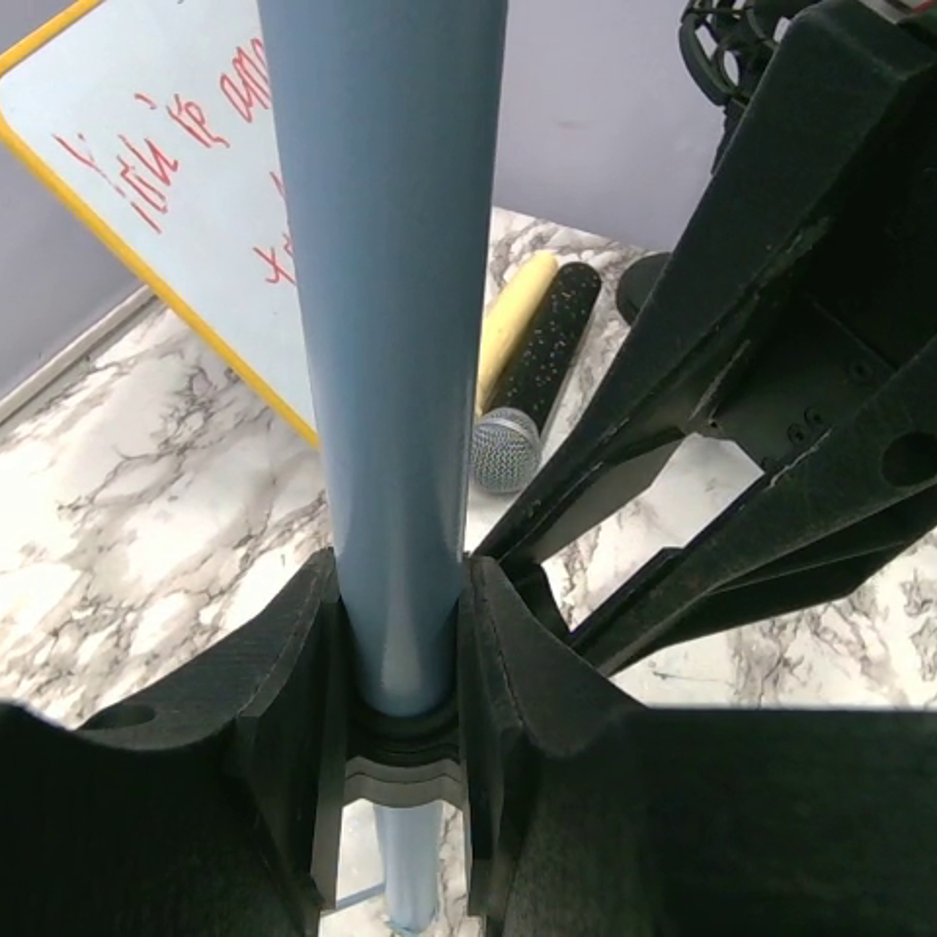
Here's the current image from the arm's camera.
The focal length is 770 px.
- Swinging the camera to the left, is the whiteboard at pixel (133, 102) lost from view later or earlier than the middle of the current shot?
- Later
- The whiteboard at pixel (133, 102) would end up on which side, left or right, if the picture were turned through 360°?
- Left
